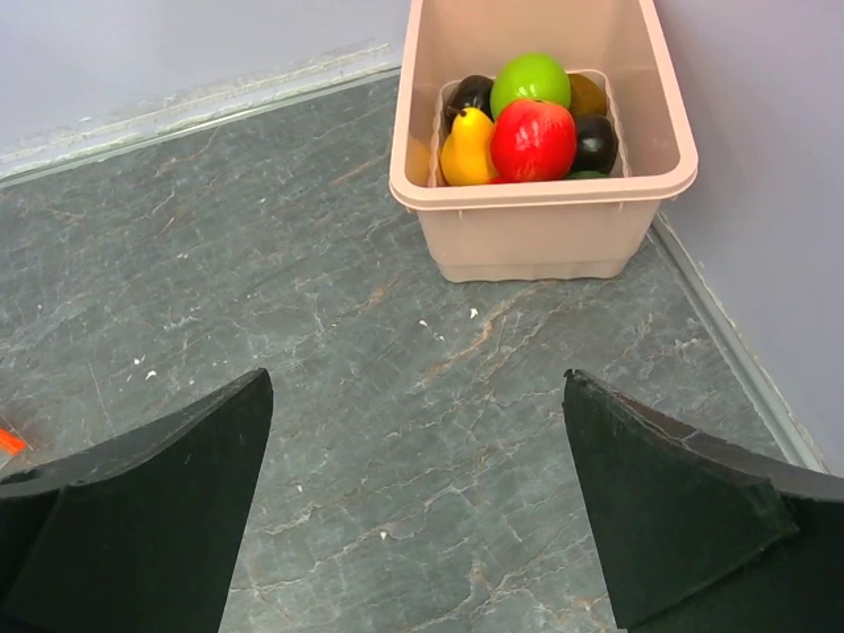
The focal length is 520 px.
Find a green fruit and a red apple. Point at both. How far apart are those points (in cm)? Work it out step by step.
Green fruit: at (534, 75), depth ≈ 48.8 cm
Red apple: at (534, 137), depth ≈ 43.9 cm
Difference in the image plane ≈ 7.8 cm
Depth difference = 48.8 - 43.9 = 4.9 cm
Straight-line distance = √(difference in the image plane² + depth difference²) = √(7.8² + 4.9²) = 9.2 cm
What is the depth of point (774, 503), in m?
0.061
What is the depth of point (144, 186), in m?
0.633
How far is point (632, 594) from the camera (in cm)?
10.2
